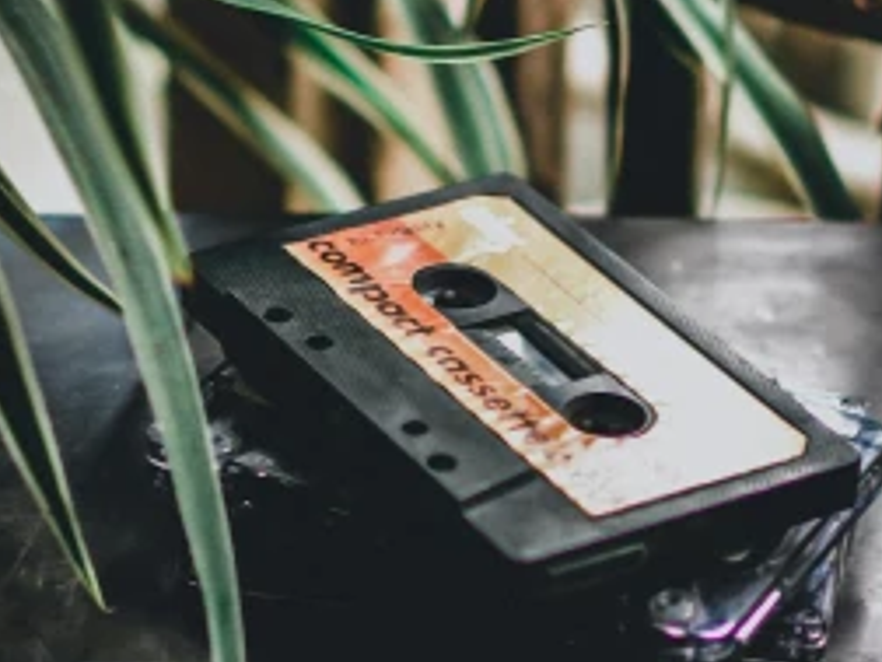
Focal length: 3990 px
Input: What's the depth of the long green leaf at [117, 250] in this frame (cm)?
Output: 57.7 cm
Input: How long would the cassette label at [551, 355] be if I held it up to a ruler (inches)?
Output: 3.3 in
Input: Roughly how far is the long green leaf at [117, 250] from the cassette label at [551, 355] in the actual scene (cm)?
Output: 10.0 cm
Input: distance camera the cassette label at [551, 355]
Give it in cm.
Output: 65.5 cm
